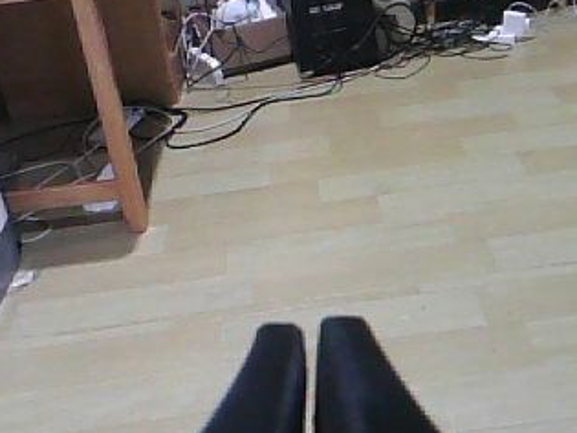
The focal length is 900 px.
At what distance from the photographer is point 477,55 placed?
9.083 feet

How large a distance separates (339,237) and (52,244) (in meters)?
0.66

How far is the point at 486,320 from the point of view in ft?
5.33

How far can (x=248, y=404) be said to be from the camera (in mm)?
95

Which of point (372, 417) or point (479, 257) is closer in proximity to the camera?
point (372, 417)

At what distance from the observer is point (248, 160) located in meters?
2.33

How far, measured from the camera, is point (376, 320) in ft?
5.47

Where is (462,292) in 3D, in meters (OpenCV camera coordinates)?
(0.327, 0.143, 1.707)

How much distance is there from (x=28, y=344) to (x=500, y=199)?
40.35 inches

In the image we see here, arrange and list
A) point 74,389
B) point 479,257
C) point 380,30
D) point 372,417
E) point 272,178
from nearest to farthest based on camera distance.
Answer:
point 372,417
point 74,389
point 479,257
point 272,178
point 380,30

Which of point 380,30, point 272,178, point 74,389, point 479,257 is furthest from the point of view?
point 380,30

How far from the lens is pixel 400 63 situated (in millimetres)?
2794

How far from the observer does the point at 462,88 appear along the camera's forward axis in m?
2.55

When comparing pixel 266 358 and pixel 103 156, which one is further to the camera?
pixel 103 156

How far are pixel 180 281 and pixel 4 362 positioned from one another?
36.7 centimetres

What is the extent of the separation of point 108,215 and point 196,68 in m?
0.86

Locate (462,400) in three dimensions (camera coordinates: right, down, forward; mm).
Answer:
(276, 291, 1456)

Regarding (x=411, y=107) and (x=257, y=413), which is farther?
(x=411, y=107)

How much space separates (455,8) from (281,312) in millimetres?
1762

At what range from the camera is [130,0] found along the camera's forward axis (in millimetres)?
2585

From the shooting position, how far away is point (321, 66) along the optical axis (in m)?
2.76

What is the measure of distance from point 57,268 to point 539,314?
101.8cm

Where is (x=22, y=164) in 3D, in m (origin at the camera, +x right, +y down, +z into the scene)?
(-0.721, -0.143, 2.481)
